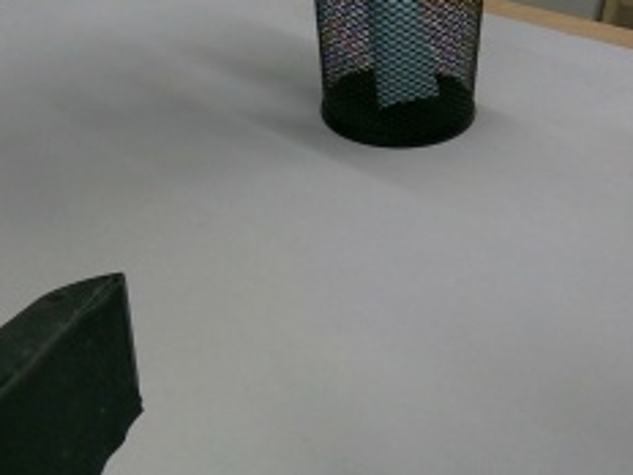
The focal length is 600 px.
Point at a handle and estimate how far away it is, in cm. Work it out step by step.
Pixel: (394, 25)
Edge pixels: (370, 26), (422, 19)
Apparent size = √((422 - 370)² + (26 - 19)²) = 52 px
Actual size ≈ 2.2 cm
Distance from the camera = focal length × actual size / apparent size = 600 × 2.2 / 52 = 25.4 cm
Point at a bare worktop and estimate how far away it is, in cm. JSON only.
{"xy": [184, 178], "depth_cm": 27.7}
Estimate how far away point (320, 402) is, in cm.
18.0
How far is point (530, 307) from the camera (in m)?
0.21
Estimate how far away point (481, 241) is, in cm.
23.7
